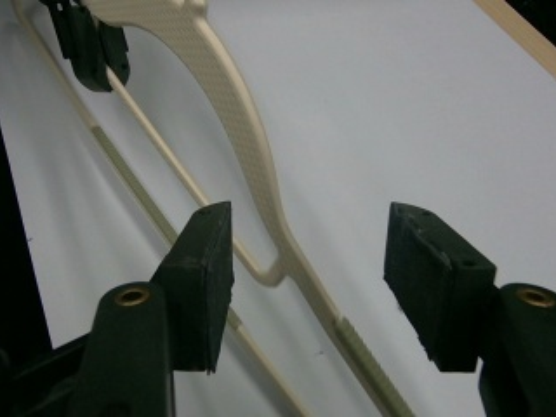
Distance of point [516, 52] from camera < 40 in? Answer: yes
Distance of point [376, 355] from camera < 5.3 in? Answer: no
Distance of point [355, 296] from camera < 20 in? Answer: yes
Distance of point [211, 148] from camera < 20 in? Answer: yes
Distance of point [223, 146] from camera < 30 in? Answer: yes
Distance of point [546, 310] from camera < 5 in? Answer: yes
